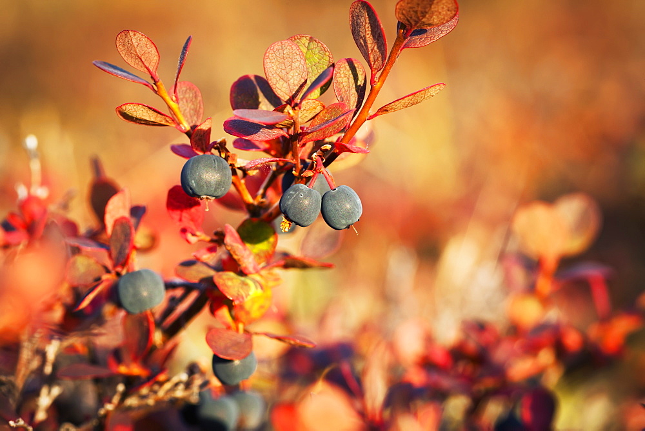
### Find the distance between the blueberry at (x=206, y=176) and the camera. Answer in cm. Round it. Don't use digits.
Ten centimetres.

